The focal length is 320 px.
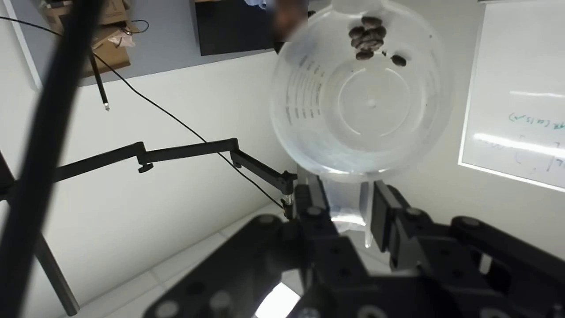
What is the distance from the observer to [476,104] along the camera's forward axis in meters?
2.15

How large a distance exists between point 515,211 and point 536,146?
1.715 feet

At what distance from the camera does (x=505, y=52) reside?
6.317 feet

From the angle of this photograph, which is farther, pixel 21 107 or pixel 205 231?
pixel 205 231

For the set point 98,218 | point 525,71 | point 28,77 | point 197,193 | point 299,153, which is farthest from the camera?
point 197,193

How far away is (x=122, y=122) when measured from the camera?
6.623 feet

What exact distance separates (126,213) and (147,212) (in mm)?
146

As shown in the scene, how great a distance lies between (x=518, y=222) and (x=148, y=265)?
9.199ft

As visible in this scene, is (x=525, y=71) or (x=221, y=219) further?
(x=221, y=219)

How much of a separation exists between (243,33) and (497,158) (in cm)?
191.9

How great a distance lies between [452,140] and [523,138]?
434 mm

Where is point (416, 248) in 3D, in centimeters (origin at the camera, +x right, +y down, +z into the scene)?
(4.2, 2.8, 10.0)

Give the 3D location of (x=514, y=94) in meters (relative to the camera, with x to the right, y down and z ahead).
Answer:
(1.416, -0.395, 1.977)

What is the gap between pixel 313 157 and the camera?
166 mm

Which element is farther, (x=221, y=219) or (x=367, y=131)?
(x=221, y=219)

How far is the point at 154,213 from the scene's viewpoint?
2484 mm

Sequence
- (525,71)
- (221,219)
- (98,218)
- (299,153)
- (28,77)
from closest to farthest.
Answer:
1. (299,153)
2. (28,77)
3. (525,71)
4. (98,218)
5. (221,219)

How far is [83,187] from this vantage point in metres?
2.06

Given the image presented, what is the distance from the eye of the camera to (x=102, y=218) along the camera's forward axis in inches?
87.76

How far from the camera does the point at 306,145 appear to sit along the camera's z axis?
169 millimetres

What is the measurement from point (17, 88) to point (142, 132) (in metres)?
0.67

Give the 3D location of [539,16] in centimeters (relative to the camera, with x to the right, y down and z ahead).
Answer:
(139.7, -77.4, 176.1)

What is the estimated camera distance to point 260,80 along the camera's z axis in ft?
8.57
